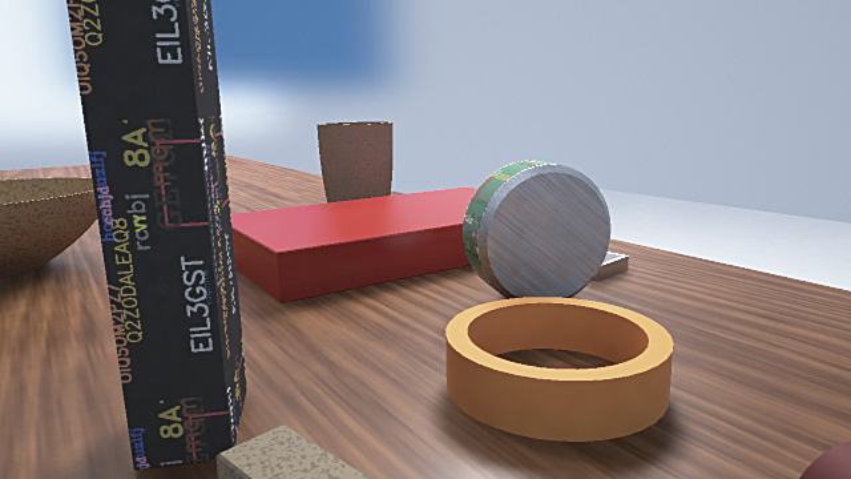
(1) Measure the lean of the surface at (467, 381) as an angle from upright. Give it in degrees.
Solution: 0
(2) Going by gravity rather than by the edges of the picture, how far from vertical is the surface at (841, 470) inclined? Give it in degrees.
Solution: 56
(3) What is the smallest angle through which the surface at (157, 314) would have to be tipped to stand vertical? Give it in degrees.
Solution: 0
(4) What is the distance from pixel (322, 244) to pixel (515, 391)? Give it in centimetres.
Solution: 20.3
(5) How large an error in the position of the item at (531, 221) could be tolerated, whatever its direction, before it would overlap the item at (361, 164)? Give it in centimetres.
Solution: 24.6
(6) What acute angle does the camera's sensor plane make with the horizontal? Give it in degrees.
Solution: 77
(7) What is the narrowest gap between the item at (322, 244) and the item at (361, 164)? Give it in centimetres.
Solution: 2.7
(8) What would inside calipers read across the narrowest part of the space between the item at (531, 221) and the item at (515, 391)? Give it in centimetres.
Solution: 4.2
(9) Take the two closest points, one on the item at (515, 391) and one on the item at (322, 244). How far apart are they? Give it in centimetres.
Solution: 13.0
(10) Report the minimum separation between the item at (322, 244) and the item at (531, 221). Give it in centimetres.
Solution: 6.0
